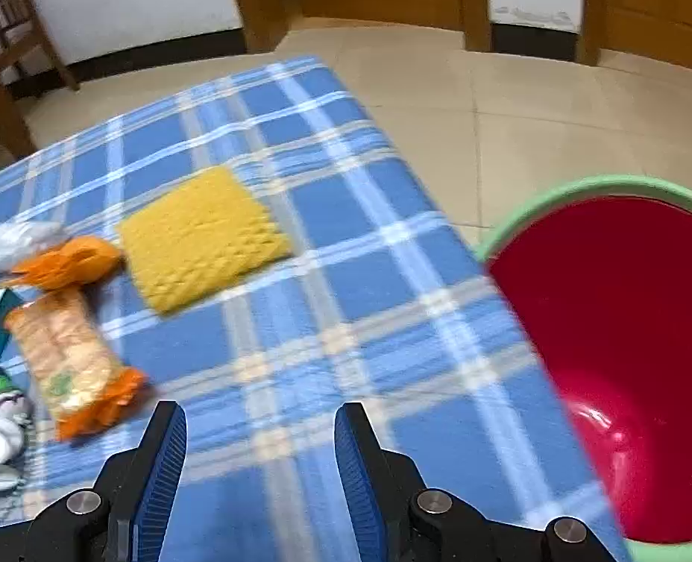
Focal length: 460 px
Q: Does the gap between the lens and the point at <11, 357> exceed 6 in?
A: Yes.
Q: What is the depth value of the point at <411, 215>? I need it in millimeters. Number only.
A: 237
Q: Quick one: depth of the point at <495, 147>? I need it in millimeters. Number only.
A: 1176
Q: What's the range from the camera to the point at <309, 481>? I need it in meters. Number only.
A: 0.16
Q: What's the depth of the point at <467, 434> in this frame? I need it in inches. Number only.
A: 6
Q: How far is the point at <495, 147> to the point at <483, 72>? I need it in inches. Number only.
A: 18
